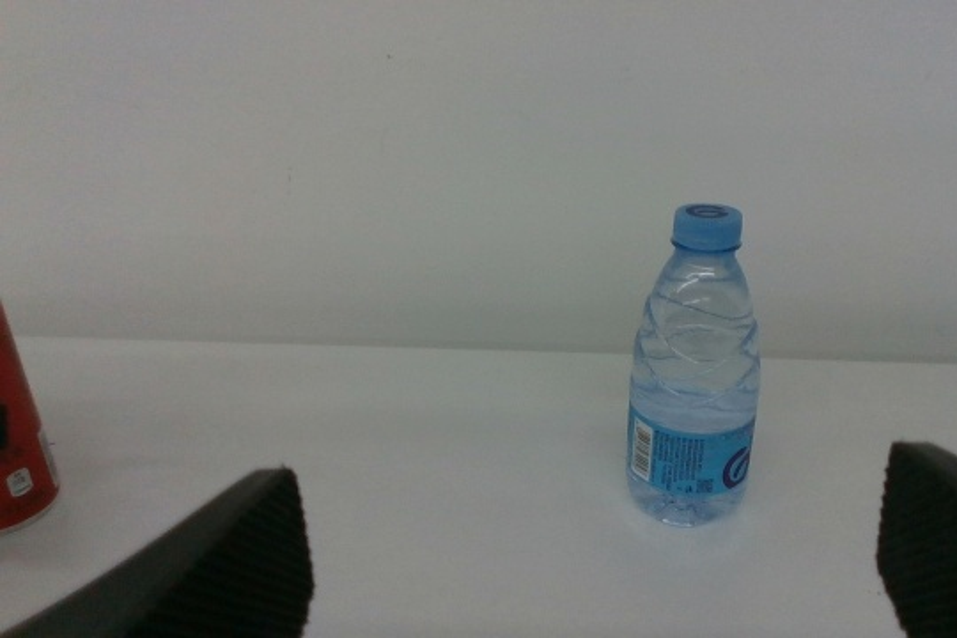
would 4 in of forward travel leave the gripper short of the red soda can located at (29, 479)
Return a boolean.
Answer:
True
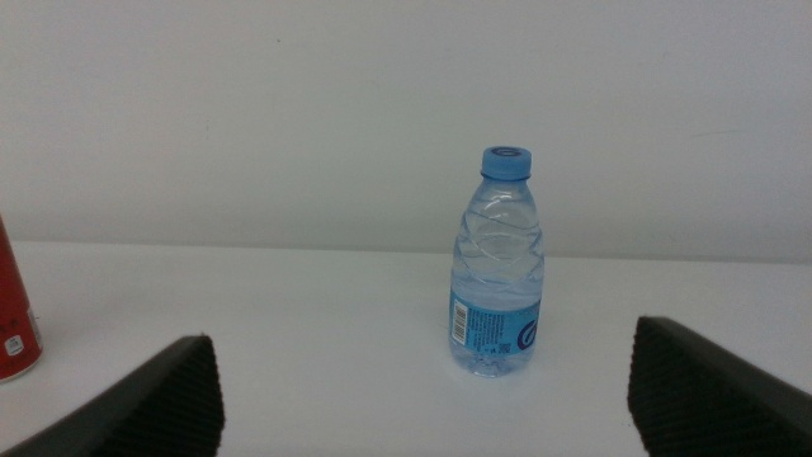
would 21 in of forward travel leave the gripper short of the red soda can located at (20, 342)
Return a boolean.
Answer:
False
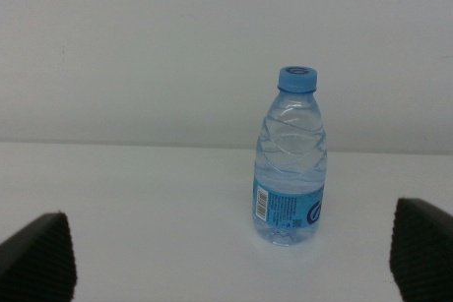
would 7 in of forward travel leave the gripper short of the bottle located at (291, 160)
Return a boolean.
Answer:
True
